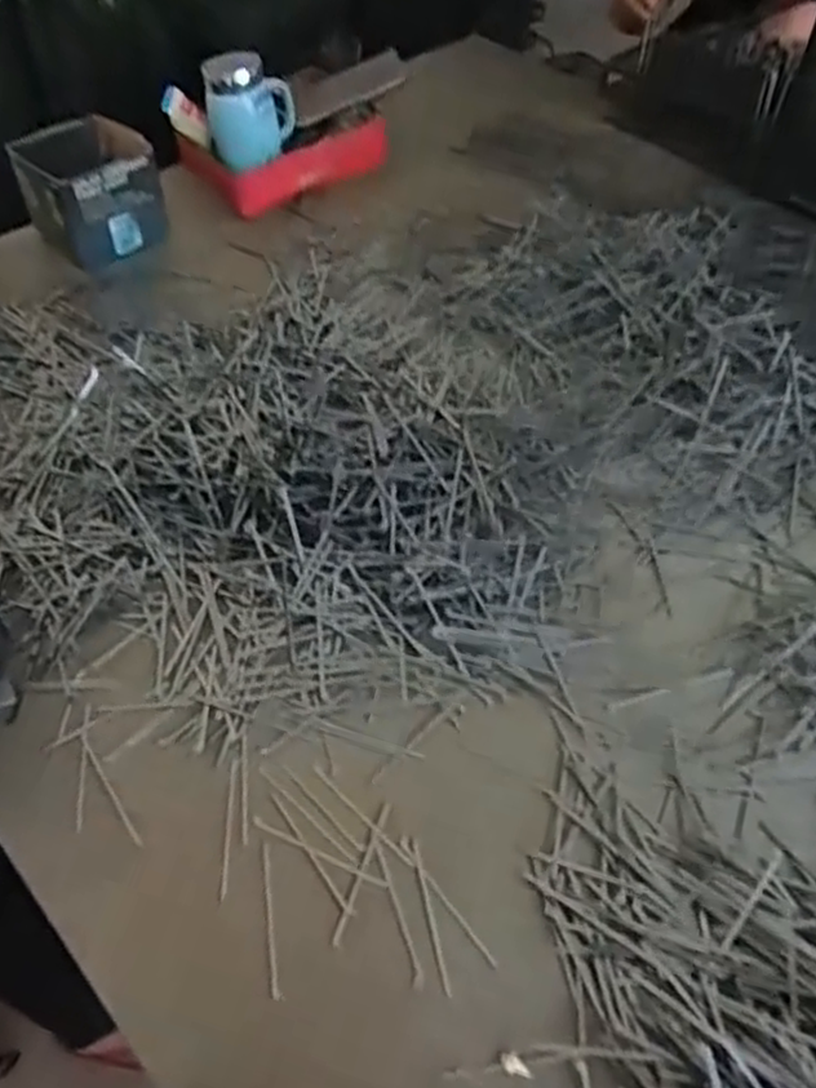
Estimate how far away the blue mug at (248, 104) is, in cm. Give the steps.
Edge pixels: (245, 50), (245, 172)
True size: about 16.2 cm
Size in the image = 172 - 50 = 122 px
Focal length: about 830 px
Distance from the camera = focal length * true size / size in the image = 830 * 16.2 / 122 = 110.2 cm
